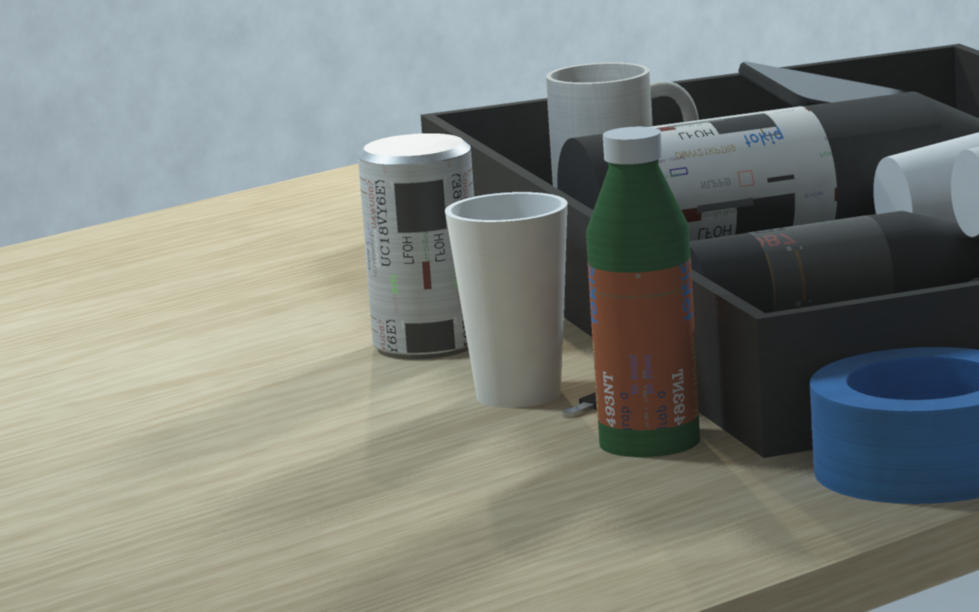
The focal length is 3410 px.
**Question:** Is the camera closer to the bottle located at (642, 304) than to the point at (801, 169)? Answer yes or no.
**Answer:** yes

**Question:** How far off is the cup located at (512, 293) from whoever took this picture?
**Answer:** 1.9 m

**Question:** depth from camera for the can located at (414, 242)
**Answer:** 2.0 m

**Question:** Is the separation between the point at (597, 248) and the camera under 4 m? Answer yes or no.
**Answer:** yes

